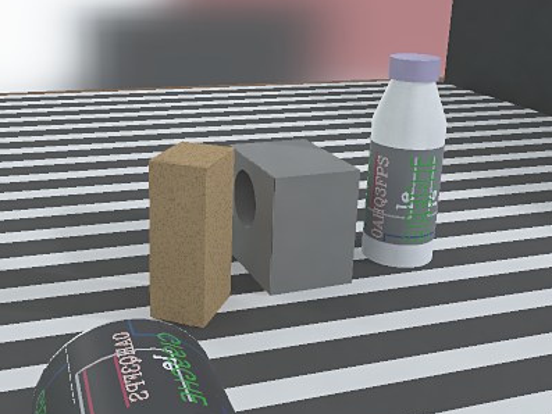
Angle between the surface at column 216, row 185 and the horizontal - 90 degrees
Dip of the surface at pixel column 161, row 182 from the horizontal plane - 90 degrees
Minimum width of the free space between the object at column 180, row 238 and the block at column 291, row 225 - 0.9 in
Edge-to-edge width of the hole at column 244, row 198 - 1.4 in
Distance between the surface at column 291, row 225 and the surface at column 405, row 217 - 3.3 in
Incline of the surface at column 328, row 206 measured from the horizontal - 90 degrees
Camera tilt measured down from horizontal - 20 degrees
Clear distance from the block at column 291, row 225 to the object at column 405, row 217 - 1.1 in
